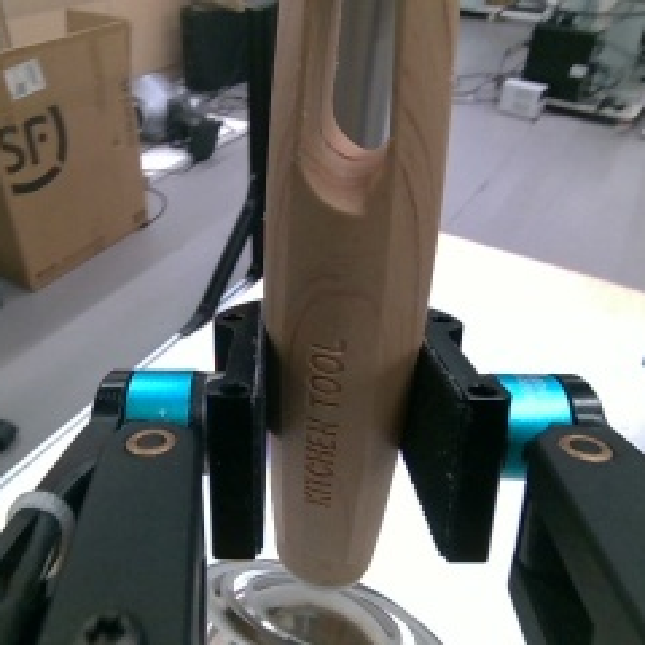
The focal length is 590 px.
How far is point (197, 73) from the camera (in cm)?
309.7
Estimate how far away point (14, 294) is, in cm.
175.3
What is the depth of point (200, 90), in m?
3.150
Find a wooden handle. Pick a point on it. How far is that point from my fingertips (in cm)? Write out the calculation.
Where the fingertips would meet: pixel (327, 361), depth ≈ 11.4 cm
Wooden handle: pixel (353, 194), depth ≈ 7.7 cm
Ahead = object depth − fingertip depth = 7.7 − 11.4 = -3.7 cm
Right of the fingertips ≈ 0.0 cm
Down from the fingertips ≈ -2.4 cm
Distance = √(ahead² + right² + down²) = √((-3.7)² + 0.0² + (-2.4)²) = 4.4 cm
